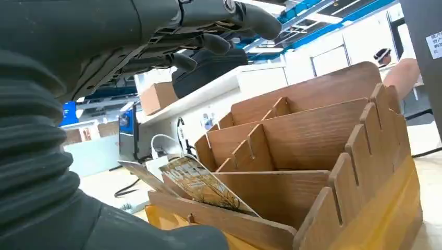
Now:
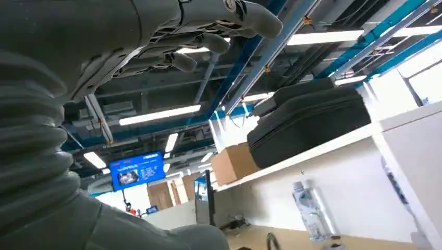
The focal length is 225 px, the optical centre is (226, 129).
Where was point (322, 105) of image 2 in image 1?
[222, 57]
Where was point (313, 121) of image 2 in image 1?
[215, 65]
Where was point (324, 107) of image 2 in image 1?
[224, 58]
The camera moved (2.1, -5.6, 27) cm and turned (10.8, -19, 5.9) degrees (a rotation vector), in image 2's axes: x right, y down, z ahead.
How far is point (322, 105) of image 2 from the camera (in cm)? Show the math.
Same point in image 1: (222, 57)
Lens distortion: small
Corrected for the turn = (222, 57) rotated by (-10.8, 19, -5.9) degrees = (292, 97)
Disparity in x = 292 − 322 = -30 px
Pixels from centre = 292 − 226 = 66 px
Depth = (focal length × move right − pixels from centre × move ahead) / disparity = (225 × 2.1 − 66 × 27) / (-30) = (472.5 − 1782) / (-30) = -1309.5 / (-30) = 43.6 cm
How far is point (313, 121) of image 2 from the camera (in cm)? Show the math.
Same point in image 1: (215, 65)
Lens distortion: small
Corrected for the turn = (215, 65) rotated by (-10.8, 19, -5.9) degrees = (286, 105)
Disparity in x = 286 − 313 = -27 px
Pixels from centre = 286 − 226 = 60 px
Depth = (focal length × move right − pixels from centre × move ahead) / disparity = (225 × 2.1 − 60 × 27) / (-27) = (472.5 − 1620) / (-27) = -1147.5 / (-27) = 42.5 cm
